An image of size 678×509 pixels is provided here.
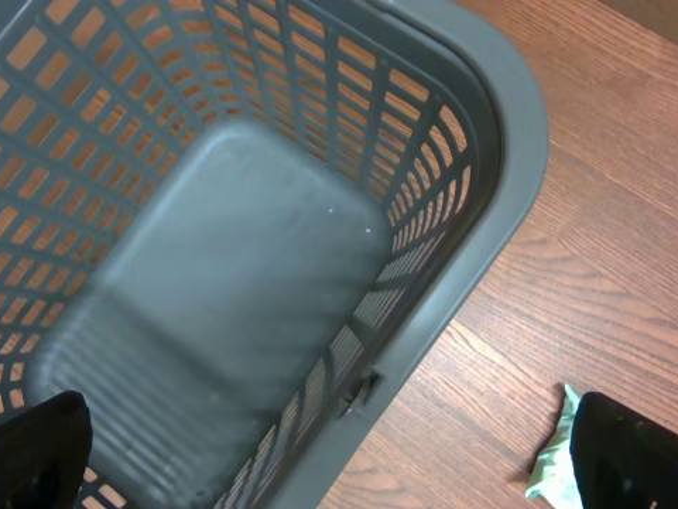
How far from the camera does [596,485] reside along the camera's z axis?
82 mm

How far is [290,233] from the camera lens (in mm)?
460

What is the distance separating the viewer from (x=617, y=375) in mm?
450

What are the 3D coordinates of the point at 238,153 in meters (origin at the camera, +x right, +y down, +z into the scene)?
(-0.105, -0.105, 0.473)

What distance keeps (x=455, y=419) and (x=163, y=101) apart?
0.397m

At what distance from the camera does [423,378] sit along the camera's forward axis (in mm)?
457

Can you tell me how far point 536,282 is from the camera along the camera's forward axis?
0.466 m

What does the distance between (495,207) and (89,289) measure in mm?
407

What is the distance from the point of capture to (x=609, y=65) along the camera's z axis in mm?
495

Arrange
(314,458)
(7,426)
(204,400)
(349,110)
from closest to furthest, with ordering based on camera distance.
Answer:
1. (7,426)
2. (314,458)
3. (349,110)
4. (204,400)

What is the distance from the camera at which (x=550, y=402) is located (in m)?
0.449

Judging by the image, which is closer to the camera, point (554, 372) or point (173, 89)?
point (173, 89)

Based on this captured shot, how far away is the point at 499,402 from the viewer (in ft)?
1.479

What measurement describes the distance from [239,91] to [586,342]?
410 millimetres

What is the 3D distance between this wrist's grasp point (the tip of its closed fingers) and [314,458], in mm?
105

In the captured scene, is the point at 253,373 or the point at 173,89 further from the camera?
the point at 253,373

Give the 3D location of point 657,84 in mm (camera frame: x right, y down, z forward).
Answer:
(334, -179, 490)

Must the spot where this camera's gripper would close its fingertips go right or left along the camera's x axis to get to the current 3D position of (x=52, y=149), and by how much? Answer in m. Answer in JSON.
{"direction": "left", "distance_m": 0.202}

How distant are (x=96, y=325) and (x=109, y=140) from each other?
0.647ft

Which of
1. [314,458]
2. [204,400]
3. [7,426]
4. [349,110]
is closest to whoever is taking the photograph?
[7,426]

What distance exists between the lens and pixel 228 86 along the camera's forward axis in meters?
0.412

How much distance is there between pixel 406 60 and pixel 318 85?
95 millimetres

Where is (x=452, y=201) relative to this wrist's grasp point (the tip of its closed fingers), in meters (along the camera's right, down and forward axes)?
(0.072, -0.066, 0.182)

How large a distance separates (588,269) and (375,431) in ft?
0.877

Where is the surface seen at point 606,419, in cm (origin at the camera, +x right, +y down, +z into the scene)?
(4.5, 2.8, 7.8)

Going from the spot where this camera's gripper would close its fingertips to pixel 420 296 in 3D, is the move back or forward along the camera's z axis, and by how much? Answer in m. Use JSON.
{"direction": "forward", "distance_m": 0.102}
